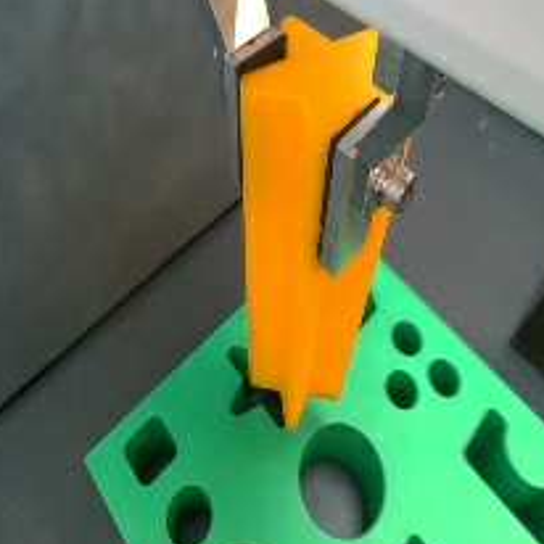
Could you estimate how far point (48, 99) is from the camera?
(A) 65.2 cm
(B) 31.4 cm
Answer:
B
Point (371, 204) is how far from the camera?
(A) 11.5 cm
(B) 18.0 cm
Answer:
A
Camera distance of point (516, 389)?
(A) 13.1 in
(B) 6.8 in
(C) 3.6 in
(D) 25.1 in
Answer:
A
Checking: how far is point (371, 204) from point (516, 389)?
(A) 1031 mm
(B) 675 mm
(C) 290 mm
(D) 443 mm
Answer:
C
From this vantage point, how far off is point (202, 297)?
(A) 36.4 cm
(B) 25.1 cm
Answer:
A
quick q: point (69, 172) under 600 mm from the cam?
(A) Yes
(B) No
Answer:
A
